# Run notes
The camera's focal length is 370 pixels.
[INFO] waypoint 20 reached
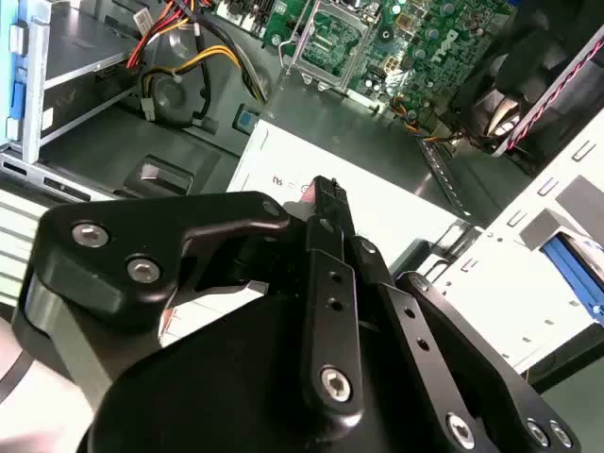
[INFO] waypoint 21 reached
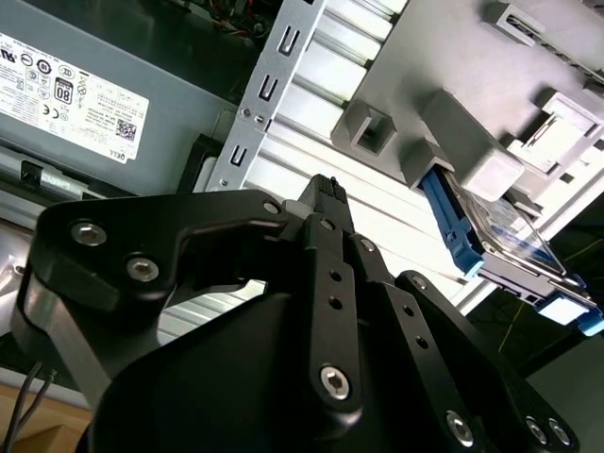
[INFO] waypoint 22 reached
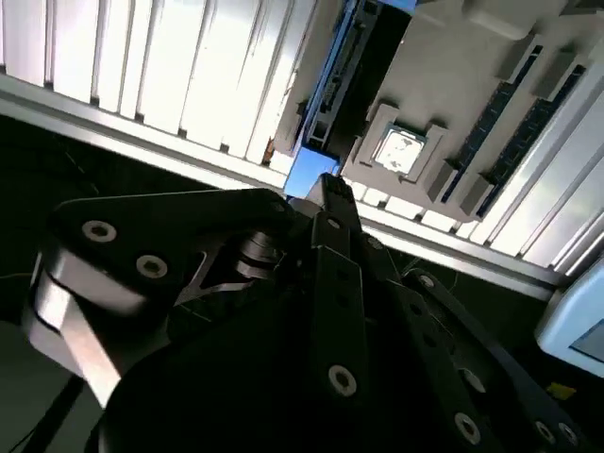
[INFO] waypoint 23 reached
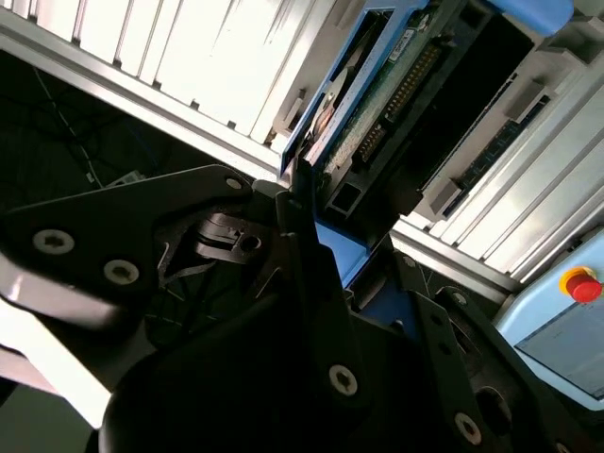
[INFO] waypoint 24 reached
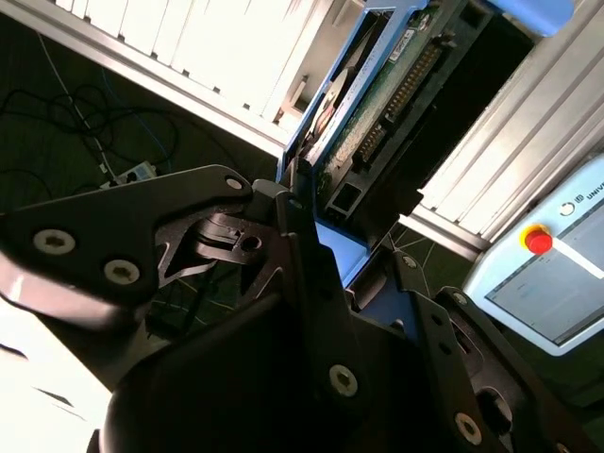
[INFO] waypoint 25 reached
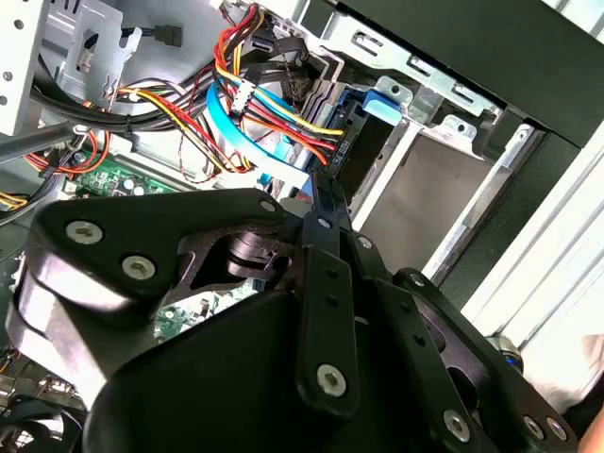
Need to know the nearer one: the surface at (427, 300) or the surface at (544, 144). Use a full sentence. Between the surface at (427, 300) and the surface at (544, 144), the lens is nearest to the surface at (427, 300).
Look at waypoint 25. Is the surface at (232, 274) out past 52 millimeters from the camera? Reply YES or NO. YES.
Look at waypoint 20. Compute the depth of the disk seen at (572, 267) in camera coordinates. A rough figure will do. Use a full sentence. Along the camera's viewing axis, the disk seen at (572, 267) is 332 millimeters out.
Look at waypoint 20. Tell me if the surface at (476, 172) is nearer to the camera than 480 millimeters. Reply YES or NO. YES.
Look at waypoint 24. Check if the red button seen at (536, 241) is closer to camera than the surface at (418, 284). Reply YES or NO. NO.
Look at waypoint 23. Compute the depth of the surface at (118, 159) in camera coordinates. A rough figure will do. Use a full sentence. The z-distance from the camera to the surface at (118, 159) is 1286 millimeters.
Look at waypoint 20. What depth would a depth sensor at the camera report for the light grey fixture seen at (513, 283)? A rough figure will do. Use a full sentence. From where the picture was taken, the light grey fixture seen at (513, 283) is about 453 millimeters away.
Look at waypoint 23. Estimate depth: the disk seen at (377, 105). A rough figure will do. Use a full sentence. Relative to the camera, the disk seen at (377, 105) sits at a depth of 128 millimeters.
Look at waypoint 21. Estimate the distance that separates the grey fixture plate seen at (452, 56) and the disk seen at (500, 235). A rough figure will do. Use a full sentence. A straight line from the grey fixture plate seen at (452, 56) to the disk seen at (500, 235) would be 157 millimeters long.
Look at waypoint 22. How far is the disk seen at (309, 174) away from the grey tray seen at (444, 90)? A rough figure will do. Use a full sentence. Measured in 3D, the distance from the disk seen at (309, 174) to the grey tray seen at (444, 90) is 187 millimeters.
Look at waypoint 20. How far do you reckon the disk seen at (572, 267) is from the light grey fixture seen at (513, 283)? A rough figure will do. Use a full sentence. Taking depth into account, the disk seen at (572, 267) and the light grey fixture seen at (513, 283) are 126 millimeters apart.
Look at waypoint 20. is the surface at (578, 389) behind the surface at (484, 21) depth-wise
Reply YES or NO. YES.
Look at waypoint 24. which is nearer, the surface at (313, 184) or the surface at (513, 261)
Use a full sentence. Between the surface at (313, 184) and the surface at (513, 261), the one that comes first in depth is the surface at (313, 184).
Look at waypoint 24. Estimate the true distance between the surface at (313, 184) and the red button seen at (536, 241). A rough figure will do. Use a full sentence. The distance of the surface at (313, 184) from the red button seen at (536, 241) is about 431 millimeters.
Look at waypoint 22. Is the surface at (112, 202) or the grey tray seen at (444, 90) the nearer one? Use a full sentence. Out of the surface at (112, 202) and the grey tray seen at (444, 90), closest to the camera is the surface at (112, 202).
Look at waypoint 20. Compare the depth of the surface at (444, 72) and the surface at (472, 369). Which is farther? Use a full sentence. From the camera's viewpoint, the farther of the surface at (444, 72) and the surface at (472, 369) is the surface at (444, 72).
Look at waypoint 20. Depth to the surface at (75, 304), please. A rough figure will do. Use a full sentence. The range from the camera to the surface at (75, 304) is 70 millimeters.
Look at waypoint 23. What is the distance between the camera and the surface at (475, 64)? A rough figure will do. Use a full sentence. The camera's distance to the surface at (475, 64) comes out to 111 millimeters.
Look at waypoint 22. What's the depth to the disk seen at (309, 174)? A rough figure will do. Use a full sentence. The estimated depth of the disk seen at (309, 174) from the camera is 184 millimeters.
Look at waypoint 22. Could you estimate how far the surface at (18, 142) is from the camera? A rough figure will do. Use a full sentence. The surface at (18, 142) is at a depth of 1218 millimeters.
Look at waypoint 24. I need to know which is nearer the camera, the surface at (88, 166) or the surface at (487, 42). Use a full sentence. Weighing the surface at (88, 166) against the surface at (487, 42) for camera distance, the nearer is the surface at (487, 42).
